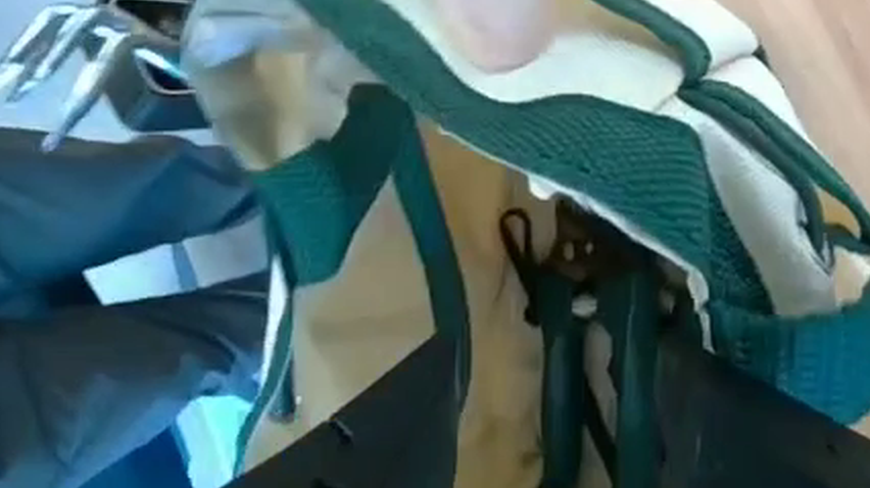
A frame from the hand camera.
From the end effector fingertips to the bag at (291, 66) it is 7.4 cm.
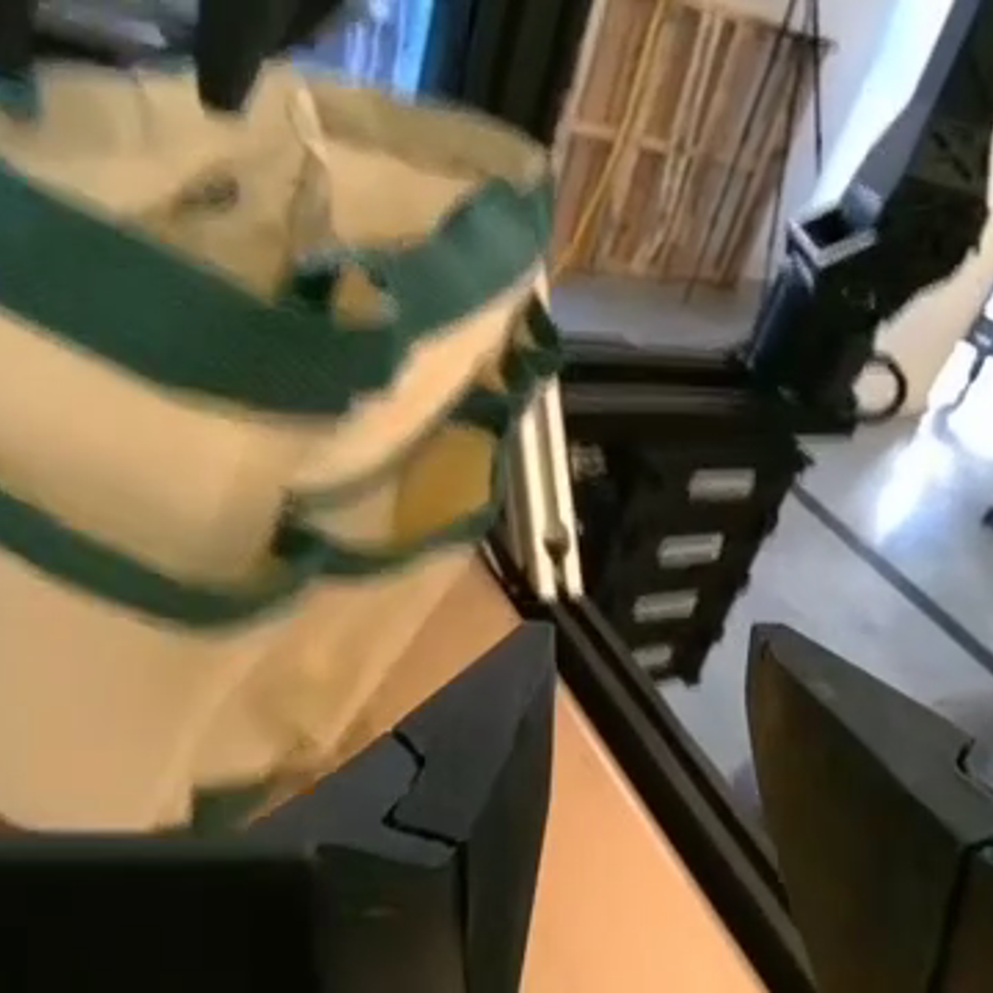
From the end effector fingertips to the dark green strap at (106, 288) it is 9.4 cm.
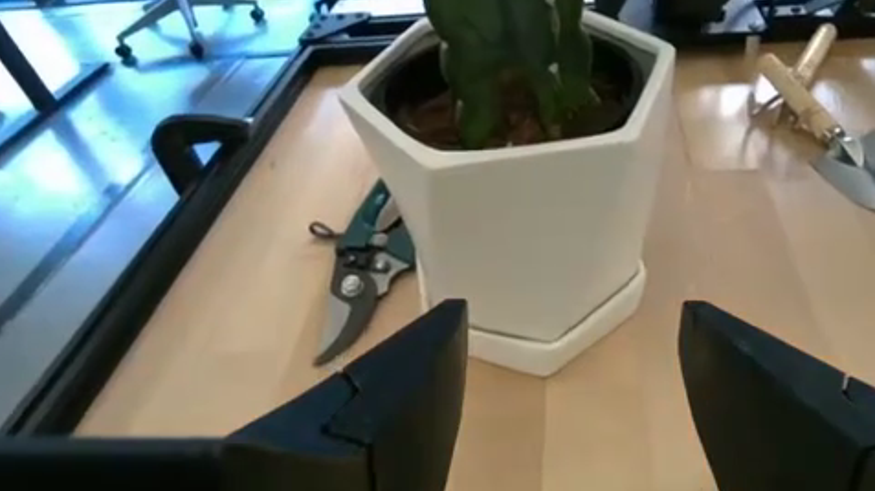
From the end effector fingertips to the white hexagonal pot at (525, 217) it is 12.5 cm.
